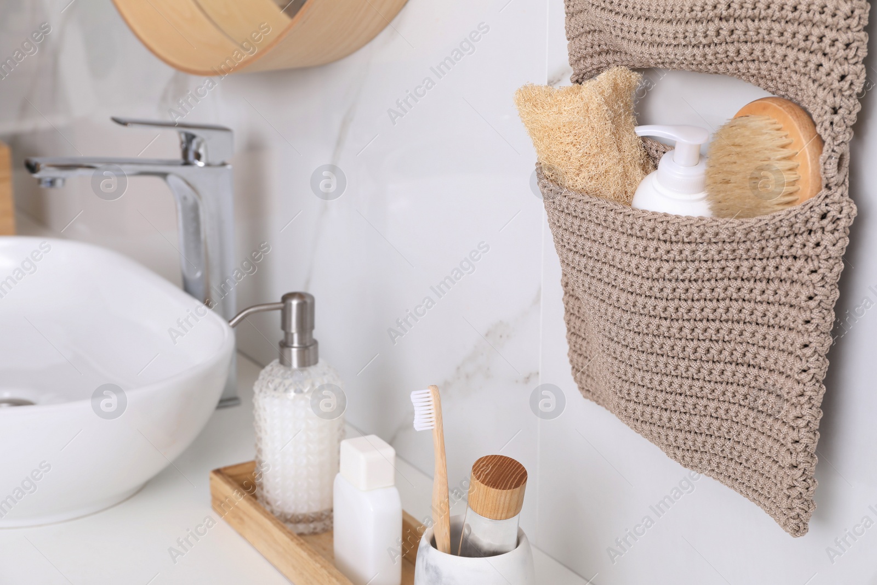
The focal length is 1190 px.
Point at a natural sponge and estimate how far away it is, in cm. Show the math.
Location: (588, 133)
Endpoints: (530, 84), (636, 189)
Apparent size = √((636 - 530)² + (189 - 84)²) = 149 px
Real size ≈ 9.0 cm
Distance = focal length · real size / apparent size = 1190 · 9.0 / 149 = 71.9 cm
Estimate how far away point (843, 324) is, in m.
0.676
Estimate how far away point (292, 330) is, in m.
0.965
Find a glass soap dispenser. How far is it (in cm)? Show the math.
Location: (296, 422)
Endpoints: (291, 292), (302, 532)
Apparent size = √((302 - 291)² + (532 - 292)²) = 240 px
Real size ≈ 19.8 cm
Distance = focal length · real size / apparent size = 1190 · 19.8 / 240 = 98.2 cm
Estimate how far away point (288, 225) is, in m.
1.254
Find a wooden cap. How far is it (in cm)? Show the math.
Location: (497, 487)
Endpoints: (494, 519), (501, 455)
Apparent size = √((501 - 494)² + (519 - 455)²) = 64 px
Real size ≈ 4.0 cm
Distance = focal length · real size / apparent size = 1190 · 4.0 / 64 = 74.4 cm
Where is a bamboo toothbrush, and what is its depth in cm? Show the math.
Location: (439, 482)
Endpoints: (427, 390), (446, 552)
Apparent size = √((446 - 427)² + (552 - 390)²) = 163 px
Real size ≈ 10.9 cm
Distance = focal length · real size / apparent size = 1190 · 10.9 / 163 = 79.6 cm
